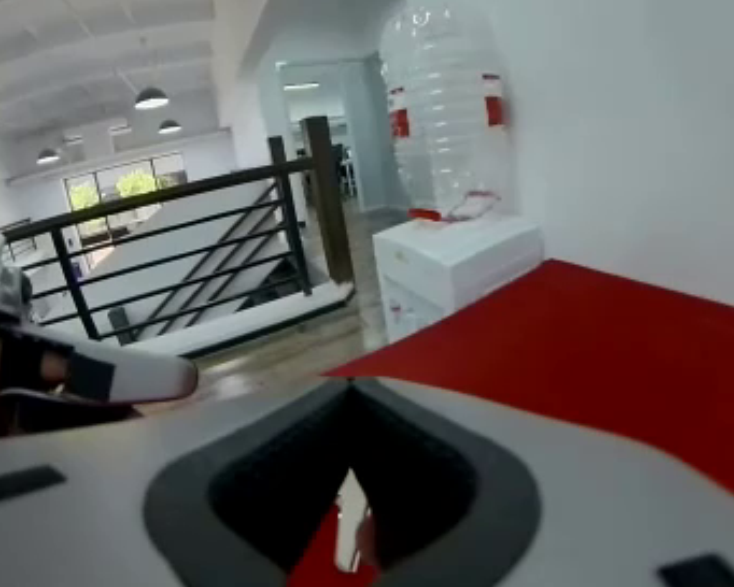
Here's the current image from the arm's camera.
How far back from the lens is the point at (293, 297)? I'd say 2.39 meters.
the depth at the point at (315, 347)? It's 1.97 meters away.
Is the point at (369, 69) less than 2.4 meters from the camera? nope
Measure how far the point at (115, 31) and the point at (315, 347) are from each other. Roughly 5.31 meters in a straight line.
So how far away from us is the point at (636, 336) in this picture? It's about 0.42 meters away.
